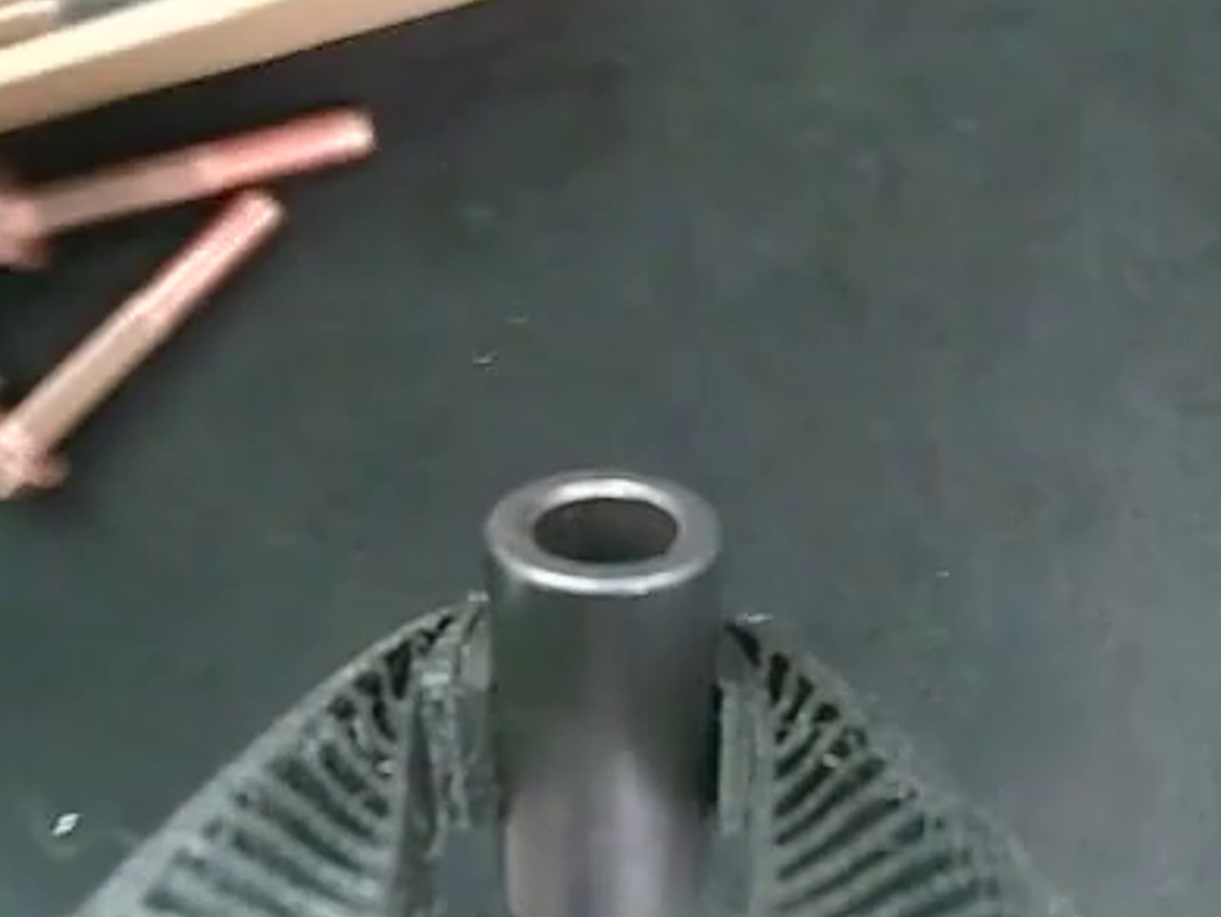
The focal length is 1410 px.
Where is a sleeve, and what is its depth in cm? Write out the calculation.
Location: (593, 708)
Edges: (496, 708), (715, 708)
Span in the image = 715 − 496 = 219 px
Actual span ≈ 1.9 cm
Depth = focal length × actual span / span in the image = 1410 × 1.9 / 219 = 12.2 cm
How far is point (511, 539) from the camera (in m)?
0.118
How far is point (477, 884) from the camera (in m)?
0.281
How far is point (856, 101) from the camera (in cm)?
26.1
